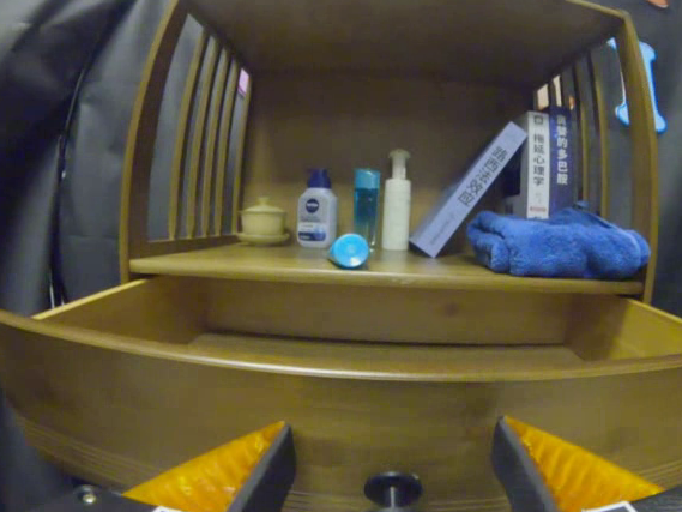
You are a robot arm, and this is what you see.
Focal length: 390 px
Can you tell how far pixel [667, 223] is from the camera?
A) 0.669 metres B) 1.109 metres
A)
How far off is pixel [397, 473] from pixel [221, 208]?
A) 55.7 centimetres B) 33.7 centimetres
A)
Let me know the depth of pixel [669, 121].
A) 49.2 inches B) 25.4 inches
B)
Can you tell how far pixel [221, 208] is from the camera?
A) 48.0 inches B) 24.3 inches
B)
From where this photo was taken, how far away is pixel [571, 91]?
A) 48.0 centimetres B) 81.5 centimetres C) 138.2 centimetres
A)
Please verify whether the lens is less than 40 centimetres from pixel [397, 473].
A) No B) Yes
B)
